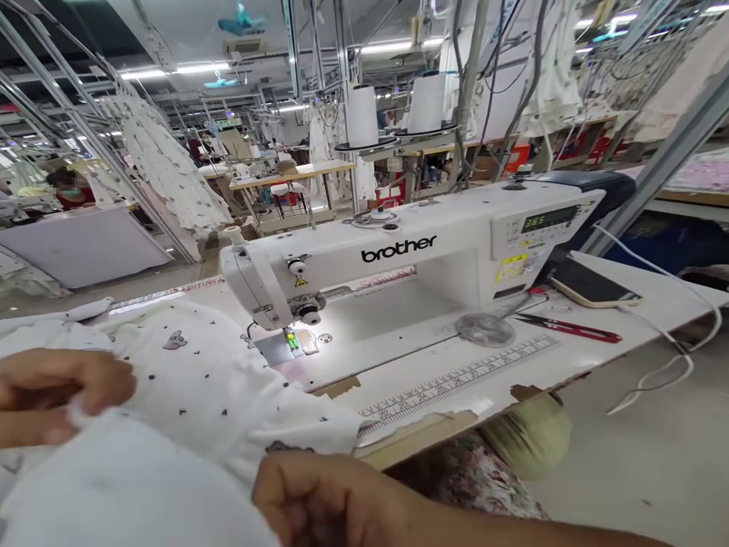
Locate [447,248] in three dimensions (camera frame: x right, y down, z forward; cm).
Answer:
(9.4, -3.9, 30.2)

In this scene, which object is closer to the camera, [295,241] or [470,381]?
[295,241]

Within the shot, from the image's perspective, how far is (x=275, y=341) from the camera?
361 mm

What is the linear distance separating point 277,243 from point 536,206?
304mm

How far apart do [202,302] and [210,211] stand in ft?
6.64

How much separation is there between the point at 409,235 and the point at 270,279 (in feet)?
0.52

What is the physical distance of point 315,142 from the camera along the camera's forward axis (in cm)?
239.7

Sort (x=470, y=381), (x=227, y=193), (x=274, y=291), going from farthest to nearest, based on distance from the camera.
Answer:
(x=227, y=193), (x=470, y=381), (x=274, y=291)

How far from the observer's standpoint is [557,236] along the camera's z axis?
1.226 ft

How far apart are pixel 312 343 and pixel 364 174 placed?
2575 mm

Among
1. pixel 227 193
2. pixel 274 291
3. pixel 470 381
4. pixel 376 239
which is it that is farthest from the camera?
pixel 227 193

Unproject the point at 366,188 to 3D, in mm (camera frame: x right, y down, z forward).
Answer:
(-2, -1230, 2613)

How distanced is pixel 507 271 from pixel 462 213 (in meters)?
0.17

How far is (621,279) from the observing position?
1.600 feet

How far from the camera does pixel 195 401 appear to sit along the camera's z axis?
27.1cm

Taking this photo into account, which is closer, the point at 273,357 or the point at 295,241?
the point at 295,241

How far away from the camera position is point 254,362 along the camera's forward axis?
12.63 inches

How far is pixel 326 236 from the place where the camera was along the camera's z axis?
0.842ft

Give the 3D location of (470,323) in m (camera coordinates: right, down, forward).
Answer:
(0.151, 0.097, 0.386)

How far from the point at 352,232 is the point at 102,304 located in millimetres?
656

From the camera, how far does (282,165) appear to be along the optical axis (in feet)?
6.28

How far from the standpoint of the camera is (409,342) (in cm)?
36.4
